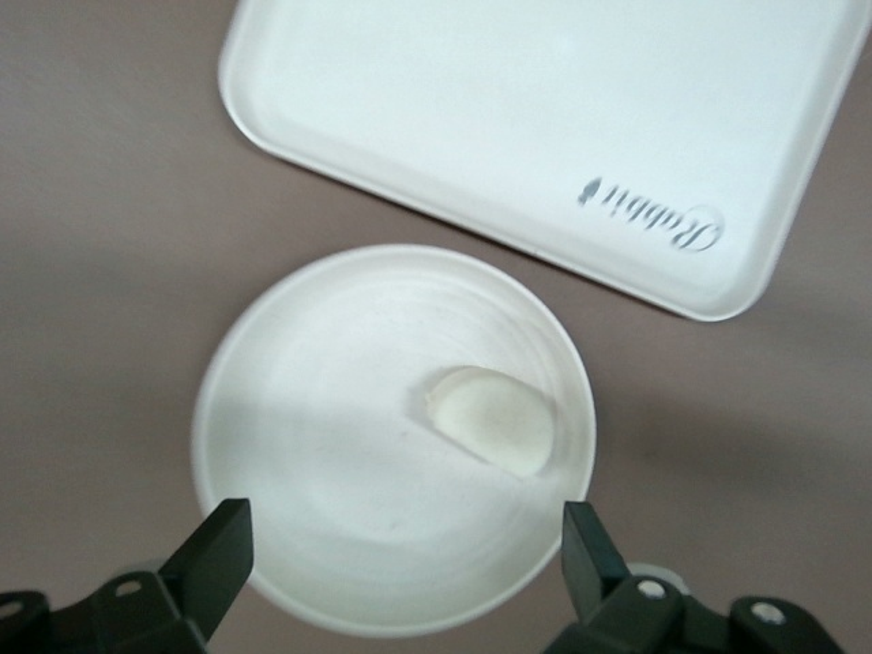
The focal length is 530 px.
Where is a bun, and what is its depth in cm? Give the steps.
Location: (492, 420)
Edge pixels: (431, 385), (553, 446)
Size in pixels = sqrt((553 - 431)^2 + (446 - 385)^2) = 136 px
Physical size: about 7.2 cm
Distance from the camera = focal length * physical size / size in pixels = 530 * 7.2 / 136 = 28.1 cm
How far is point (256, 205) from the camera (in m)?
0.260
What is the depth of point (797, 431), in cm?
31.2
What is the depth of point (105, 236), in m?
0.252
